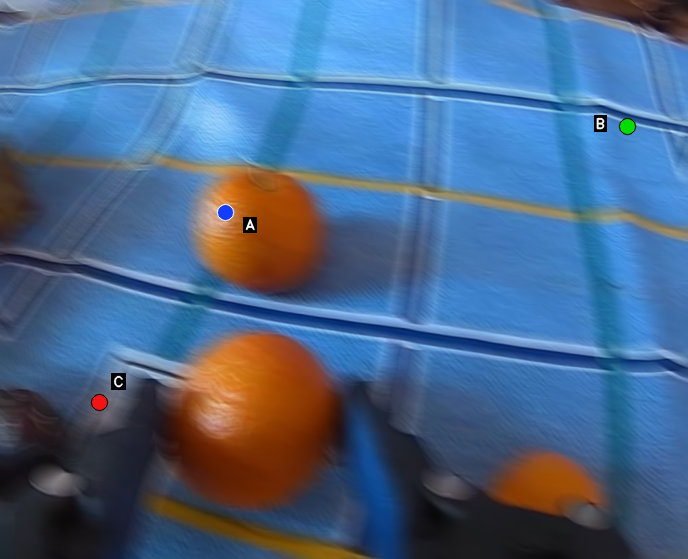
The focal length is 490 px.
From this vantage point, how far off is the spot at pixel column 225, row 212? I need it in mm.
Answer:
161 millimetres
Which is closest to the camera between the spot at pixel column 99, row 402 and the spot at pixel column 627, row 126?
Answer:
the spot at pixel column 99, row 402
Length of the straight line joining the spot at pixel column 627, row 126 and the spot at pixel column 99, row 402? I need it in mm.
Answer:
290 millimetres
